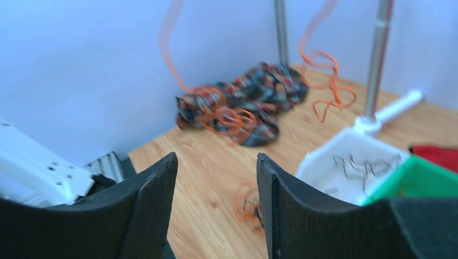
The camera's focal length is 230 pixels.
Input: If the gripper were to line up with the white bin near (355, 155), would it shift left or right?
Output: right
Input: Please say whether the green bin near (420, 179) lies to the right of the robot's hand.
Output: yes
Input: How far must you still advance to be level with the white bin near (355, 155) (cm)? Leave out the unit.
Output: 19.0
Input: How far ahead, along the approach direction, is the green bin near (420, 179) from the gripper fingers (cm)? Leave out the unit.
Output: 10.7
